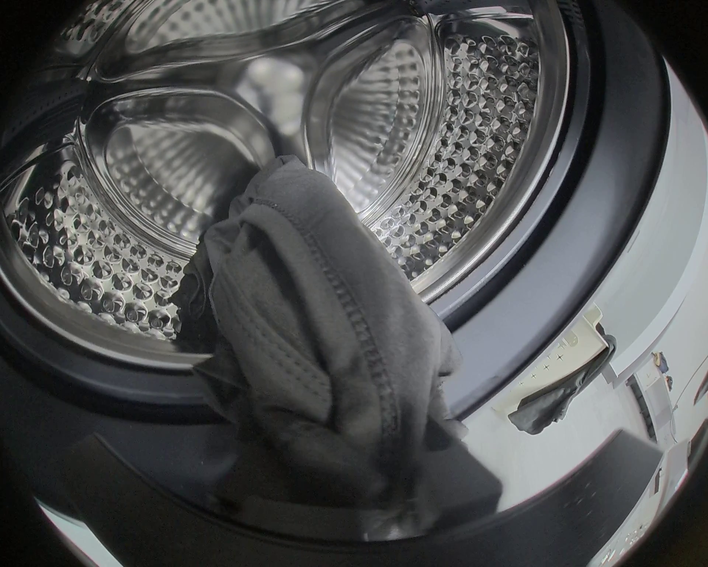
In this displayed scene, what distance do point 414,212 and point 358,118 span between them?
16.1 centimetres

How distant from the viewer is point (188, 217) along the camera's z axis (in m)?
0.200

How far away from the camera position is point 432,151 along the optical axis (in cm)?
25.4

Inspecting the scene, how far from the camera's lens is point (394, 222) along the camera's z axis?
1.006 feet

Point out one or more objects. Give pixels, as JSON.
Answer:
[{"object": "drum", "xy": [183, 161]}]

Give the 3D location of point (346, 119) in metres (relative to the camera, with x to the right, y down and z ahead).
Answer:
(-0.010, -0.212, 0.202)

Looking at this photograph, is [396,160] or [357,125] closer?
[357,125]

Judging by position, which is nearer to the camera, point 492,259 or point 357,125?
point 492,259

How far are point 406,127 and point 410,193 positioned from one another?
110 mm

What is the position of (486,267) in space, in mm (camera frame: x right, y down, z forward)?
(93, -10, 118)

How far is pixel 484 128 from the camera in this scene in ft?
0.560

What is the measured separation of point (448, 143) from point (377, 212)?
0.163 metres

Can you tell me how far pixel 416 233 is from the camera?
0.272 m

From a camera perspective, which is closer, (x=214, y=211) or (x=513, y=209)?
(x=513, y=209)

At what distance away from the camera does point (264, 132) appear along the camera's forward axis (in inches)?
6.71

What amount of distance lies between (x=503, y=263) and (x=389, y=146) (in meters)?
0.265

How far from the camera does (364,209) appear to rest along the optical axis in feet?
1.069

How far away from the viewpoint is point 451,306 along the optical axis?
0.125 metres
